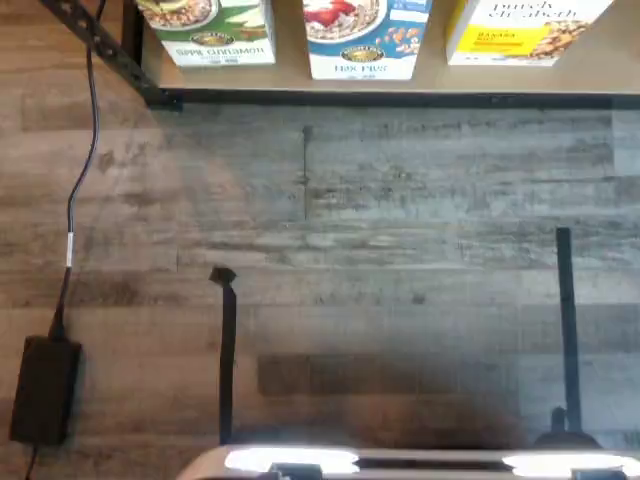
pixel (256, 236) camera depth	33 inches
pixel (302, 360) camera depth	32 inches
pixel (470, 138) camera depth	33 inches
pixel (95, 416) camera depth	33 inches
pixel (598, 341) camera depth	32 inches
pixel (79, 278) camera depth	33 inches
